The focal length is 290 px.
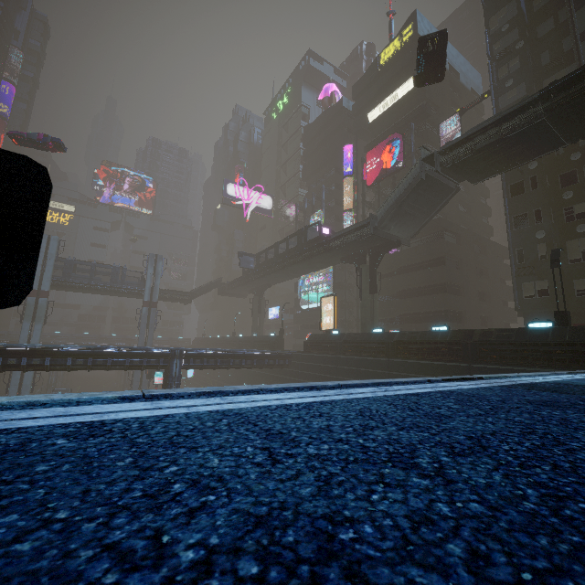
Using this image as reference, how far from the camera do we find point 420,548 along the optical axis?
30.2 inches

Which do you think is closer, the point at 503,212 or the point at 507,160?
the point at 507,160

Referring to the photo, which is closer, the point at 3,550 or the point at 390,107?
the point at 3,550

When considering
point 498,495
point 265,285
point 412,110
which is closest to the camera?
point 498,495

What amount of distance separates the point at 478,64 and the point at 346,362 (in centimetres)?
9744

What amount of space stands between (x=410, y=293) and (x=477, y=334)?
57.8 ft

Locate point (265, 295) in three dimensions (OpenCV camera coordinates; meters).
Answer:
(-6.94, 0.82, 75.31)

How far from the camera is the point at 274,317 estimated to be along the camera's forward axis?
69188mm

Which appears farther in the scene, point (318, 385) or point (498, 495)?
point (318, 385)

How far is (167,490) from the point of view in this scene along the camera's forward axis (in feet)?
3.37

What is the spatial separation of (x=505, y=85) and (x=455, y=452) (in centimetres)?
3768

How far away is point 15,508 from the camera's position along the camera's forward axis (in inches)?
34.9

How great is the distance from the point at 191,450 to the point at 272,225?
255 ft

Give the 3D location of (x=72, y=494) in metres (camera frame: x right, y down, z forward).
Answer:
(-0.73, 0.68, 0.98)

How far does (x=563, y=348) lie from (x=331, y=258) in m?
23.3

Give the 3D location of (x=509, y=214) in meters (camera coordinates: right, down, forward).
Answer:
(19.02, -6.85, 25.62)

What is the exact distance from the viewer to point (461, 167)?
861 inches

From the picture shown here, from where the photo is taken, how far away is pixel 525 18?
2709 centimetres

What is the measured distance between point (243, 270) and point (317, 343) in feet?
82.0

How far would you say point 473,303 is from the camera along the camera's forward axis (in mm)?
33531

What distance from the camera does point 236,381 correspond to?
154ft

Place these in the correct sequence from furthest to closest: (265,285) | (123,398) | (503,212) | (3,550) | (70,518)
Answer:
(503,212)
(265,285)
(123,398)
(70,518)
(3,550)

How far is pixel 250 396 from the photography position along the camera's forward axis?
2.99 meters
